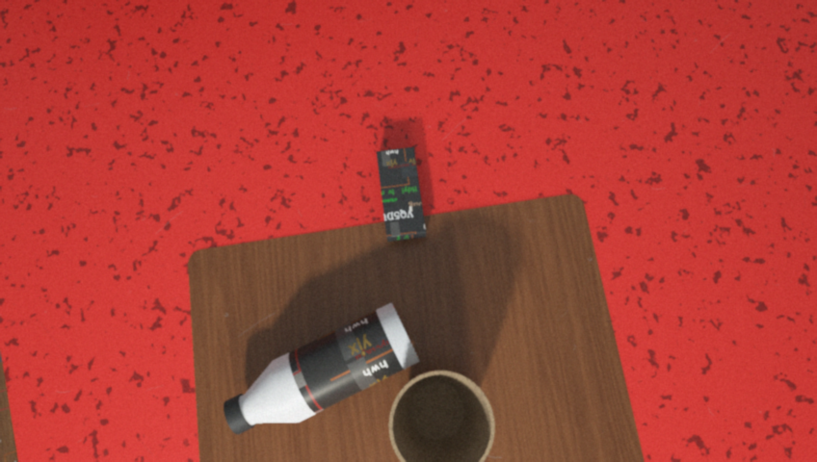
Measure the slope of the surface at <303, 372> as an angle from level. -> 14°
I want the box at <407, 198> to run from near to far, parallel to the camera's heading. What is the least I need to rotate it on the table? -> 4°
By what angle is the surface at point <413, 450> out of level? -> 82°
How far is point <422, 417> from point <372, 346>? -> 9.2 cm
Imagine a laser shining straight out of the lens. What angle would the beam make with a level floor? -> 78°
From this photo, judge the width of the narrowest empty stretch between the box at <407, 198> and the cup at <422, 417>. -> 12.4 cm
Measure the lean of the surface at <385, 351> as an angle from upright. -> 73°
